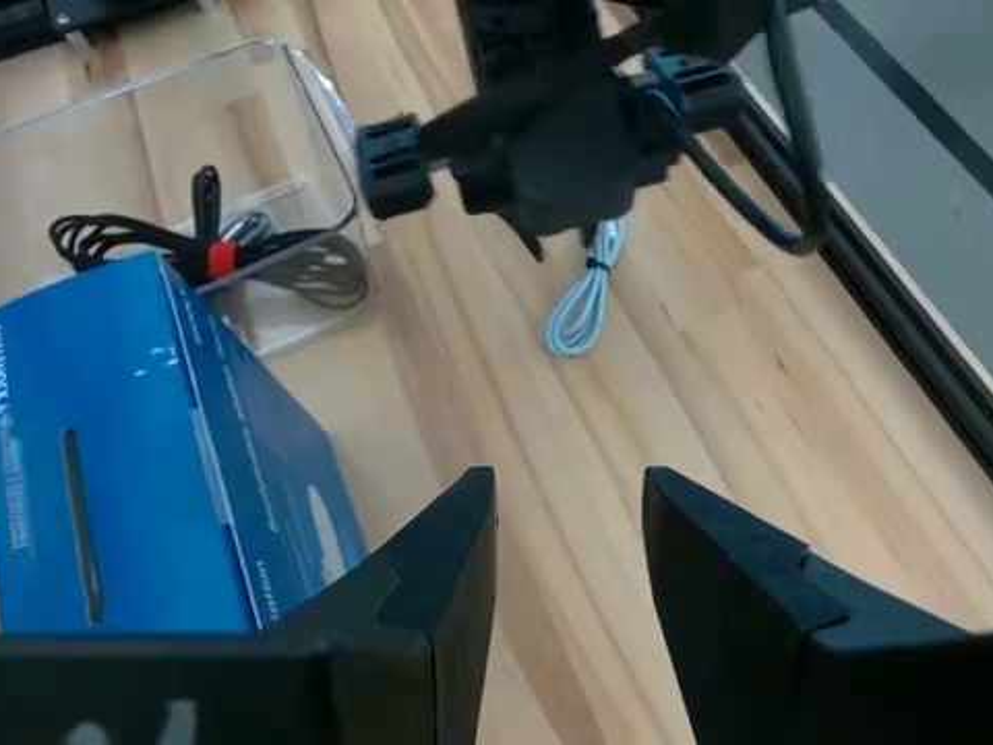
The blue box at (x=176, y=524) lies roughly 13 centimeters from the fingertips.
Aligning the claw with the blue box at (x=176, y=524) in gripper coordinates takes 10 centimeters left and 5 centimeters down.
